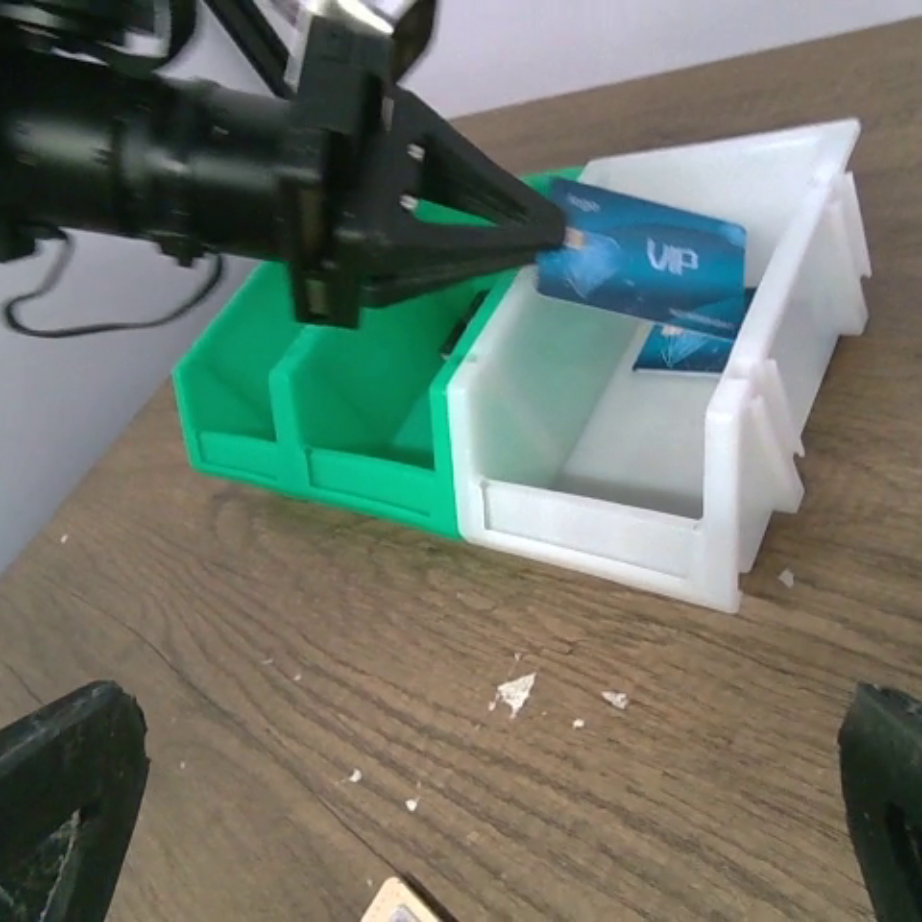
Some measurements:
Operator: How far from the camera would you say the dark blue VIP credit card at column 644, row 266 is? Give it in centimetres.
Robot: 28.8
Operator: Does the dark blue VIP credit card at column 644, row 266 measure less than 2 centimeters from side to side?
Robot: No
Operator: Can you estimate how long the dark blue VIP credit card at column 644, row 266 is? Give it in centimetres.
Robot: 7.4
